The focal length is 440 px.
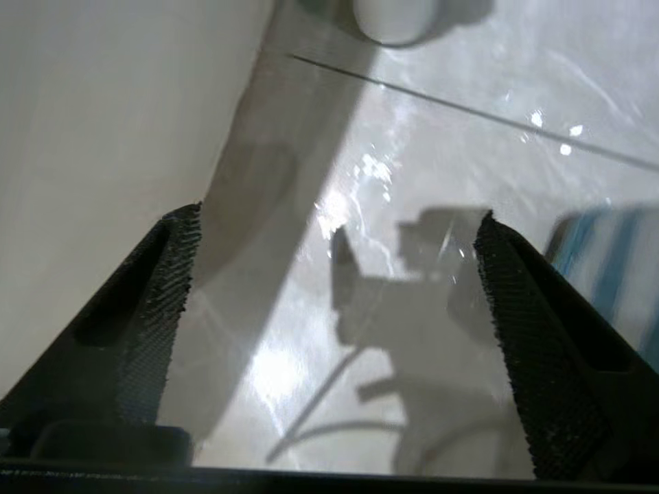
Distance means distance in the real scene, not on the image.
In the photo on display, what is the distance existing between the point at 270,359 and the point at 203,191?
14.0 cm

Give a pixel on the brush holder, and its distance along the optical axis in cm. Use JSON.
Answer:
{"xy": [644, 288], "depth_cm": 16.3}

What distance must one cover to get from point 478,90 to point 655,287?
0.604ft

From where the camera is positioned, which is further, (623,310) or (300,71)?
(300,71)

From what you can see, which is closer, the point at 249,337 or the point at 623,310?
the point at 623,310

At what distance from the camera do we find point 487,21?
0.957ft

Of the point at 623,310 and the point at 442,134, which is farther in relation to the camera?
the point at 442,134

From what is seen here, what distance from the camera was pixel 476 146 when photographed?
0.303 metres

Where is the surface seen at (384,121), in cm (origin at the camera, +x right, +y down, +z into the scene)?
(3.7, -8.7, 30.8)

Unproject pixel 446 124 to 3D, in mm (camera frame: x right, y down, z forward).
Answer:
(78, -83, 303)

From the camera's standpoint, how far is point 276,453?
1.130 feet

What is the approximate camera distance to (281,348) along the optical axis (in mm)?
337

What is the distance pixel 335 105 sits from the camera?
0.311 metres

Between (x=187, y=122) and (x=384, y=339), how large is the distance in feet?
0.667

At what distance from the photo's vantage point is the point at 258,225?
12.95 inches

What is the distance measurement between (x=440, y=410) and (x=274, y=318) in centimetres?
13.8

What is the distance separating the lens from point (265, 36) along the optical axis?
1.022ft

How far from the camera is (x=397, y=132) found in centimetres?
30.8
